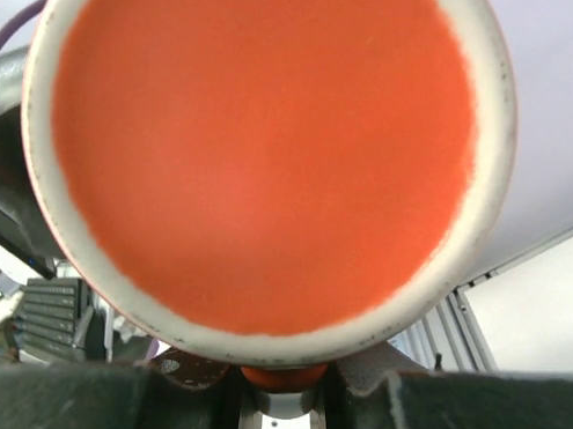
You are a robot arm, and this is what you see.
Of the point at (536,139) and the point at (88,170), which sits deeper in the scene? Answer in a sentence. From the camera's viewpoint, the farther of the point at (536,139) and the point at (88,170) is the point at (536,139).
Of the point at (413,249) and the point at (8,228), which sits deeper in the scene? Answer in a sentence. From the camera's viewpoint, the farther of the point at (413,249) and the point at (8,228) is the point at (8,228).
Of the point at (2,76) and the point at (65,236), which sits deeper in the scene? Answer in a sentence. From the camera's viewpoint, the farther of the point at (2,76) and the point at (65,236) is the point at (2,76).
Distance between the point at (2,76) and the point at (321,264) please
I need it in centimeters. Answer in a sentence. The straight-line distance between the point at (2,76) and the point at (321,264) is 18.8 centimeters.
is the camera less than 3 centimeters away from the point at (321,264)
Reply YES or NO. NO
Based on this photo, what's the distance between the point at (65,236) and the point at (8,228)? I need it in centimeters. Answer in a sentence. The straight-line distance between the point at (65,236) and the point at (8,228) is 55.9 centimeters.
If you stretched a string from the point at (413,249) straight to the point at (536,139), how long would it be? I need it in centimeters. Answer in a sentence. A string stretched from the point at (413,249) to the point at (536,139) would measure 66.0 centimeters.
